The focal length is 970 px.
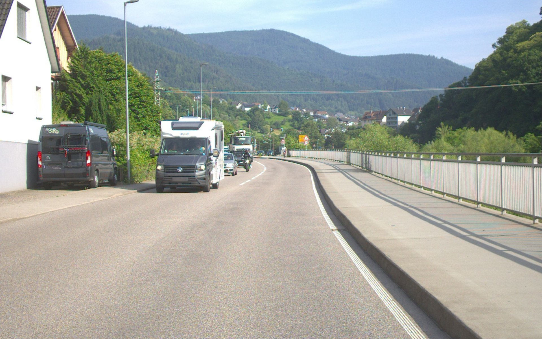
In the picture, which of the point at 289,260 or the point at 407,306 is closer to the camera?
the point at 407,306

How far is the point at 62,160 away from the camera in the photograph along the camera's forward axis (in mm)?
36301

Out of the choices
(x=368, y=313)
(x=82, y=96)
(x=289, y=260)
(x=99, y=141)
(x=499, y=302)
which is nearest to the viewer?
(x=499, y=302)

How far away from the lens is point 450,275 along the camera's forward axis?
35.0 ft

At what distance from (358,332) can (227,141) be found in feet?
101

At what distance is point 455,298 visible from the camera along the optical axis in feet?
29.7

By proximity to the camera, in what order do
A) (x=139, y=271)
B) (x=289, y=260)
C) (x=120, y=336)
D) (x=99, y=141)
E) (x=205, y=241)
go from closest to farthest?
(x=120, y=336), (x=139, y=271), (x=289, y=260), (x=205, y=241), (x=99, y=141)

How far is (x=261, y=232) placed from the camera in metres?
18.6

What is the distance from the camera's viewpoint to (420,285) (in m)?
10.2

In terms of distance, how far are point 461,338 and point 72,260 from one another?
23.6 feet

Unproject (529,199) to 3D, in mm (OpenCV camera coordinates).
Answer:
(4718, 594, 17551)

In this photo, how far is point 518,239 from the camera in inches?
566

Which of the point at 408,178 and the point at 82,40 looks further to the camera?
the point at 82,40

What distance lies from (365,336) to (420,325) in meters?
0.71

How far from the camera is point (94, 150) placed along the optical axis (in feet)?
118

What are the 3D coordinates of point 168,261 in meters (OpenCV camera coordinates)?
(-1.41, 1.33, 13.57)

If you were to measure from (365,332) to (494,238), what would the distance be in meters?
6.91

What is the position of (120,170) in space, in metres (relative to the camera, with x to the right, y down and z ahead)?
(-6.09, 0.17, 39.71)

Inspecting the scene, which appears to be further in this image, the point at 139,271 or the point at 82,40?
the point at 82,40

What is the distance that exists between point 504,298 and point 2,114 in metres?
25.8

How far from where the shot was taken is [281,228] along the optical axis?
63.7ft

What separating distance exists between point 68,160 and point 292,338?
29384 millimetres

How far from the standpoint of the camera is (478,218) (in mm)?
18492
